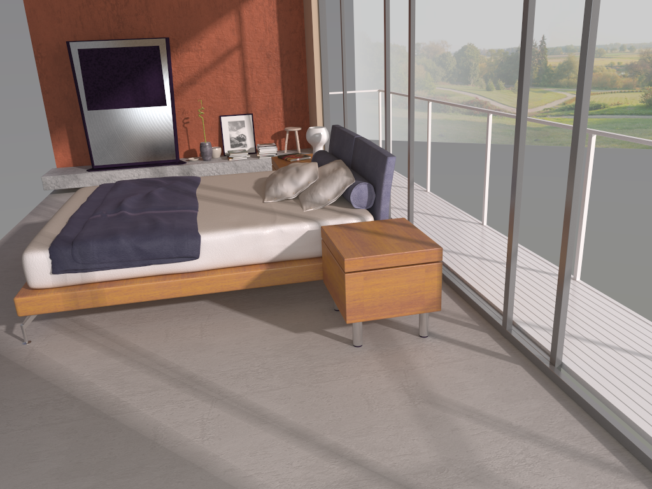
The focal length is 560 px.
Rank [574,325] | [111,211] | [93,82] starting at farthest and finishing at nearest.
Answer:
[93,82] > [111,211] > [574,325]

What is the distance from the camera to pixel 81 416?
2.73m

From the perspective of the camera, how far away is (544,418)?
2.56 meters

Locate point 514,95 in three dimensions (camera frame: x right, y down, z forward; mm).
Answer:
(7399, -5847, 22205)

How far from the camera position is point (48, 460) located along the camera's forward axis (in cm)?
244

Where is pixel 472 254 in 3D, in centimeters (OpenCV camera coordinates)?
(114, 8, 438)

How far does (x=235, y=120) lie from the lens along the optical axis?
7884 millimetres

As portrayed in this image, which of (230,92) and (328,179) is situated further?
(230,92)

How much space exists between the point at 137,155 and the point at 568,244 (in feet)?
19.7

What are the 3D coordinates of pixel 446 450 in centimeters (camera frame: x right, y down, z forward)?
(51, 87, 239)

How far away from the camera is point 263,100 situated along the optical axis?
7.90 m

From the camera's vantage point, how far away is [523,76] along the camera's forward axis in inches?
110

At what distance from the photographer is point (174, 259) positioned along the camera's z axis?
3.53m

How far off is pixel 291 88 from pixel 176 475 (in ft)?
21.1

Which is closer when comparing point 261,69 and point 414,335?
point 414,335

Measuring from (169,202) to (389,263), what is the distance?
6.42ft

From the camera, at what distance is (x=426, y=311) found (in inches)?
127

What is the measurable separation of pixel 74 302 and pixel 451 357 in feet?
7.42

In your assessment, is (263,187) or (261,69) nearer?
(263,187)

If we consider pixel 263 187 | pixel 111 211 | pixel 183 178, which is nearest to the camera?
pixel 111 211

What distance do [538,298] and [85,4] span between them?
6528 mm

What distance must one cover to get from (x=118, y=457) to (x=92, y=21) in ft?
20.9

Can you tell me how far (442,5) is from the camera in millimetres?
22388
